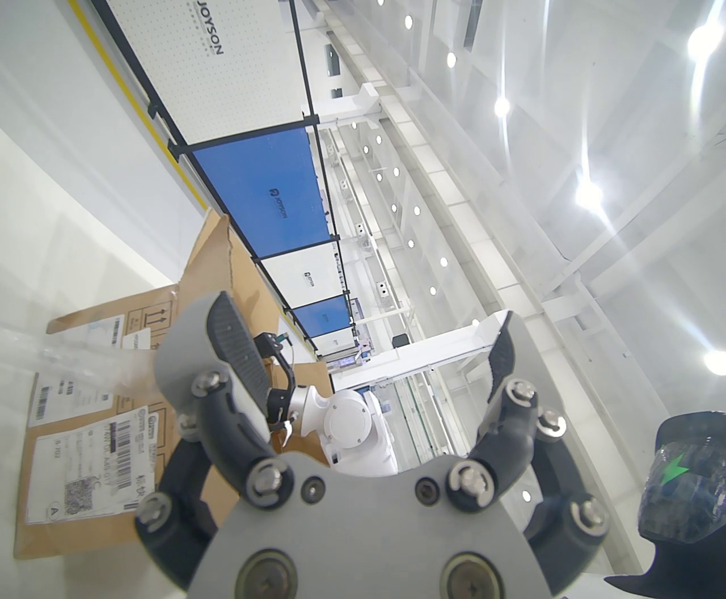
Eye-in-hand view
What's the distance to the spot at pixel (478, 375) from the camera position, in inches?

253.0 in

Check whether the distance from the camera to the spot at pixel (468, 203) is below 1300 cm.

Yes

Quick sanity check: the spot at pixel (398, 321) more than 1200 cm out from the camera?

No

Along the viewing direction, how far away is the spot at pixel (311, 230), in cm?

317.4 cm

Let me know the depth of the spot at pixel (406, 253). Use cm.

784.9 cm

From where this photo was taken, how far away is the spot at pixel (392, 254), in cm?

776.6 cm

